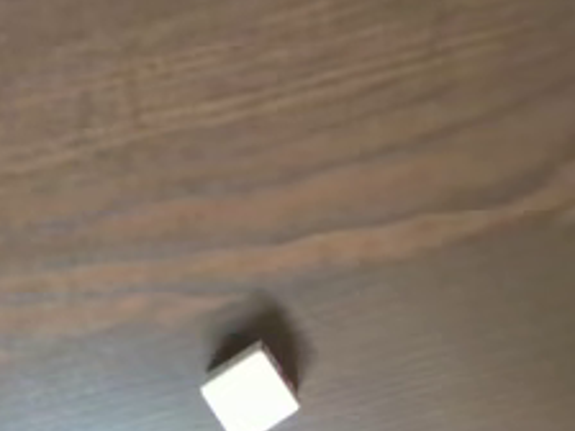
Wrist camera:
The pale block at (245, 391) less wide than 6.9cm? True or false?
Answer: true
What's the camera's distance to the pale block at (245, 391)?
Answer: Close to 34.4cm.
